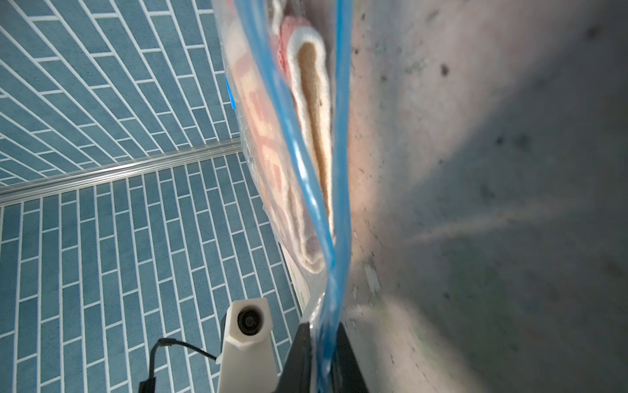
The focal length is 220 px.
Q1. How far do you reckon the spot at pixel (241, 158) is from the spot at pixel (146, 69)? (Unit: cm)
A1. 32.6 centimetres

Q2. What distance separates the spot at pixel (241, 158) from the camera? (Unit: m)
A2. 0.749 metres

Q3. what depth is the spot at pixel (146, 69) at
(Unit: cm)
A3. 46.5 centimetres

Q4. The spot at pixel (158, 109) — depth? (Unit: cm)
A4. 55.1 centimetres

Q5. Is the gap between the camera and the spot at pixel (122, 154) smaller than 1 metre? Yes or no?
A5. yes

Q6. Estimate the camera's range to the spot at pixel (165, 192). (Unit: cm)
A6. 67.0 centimetres

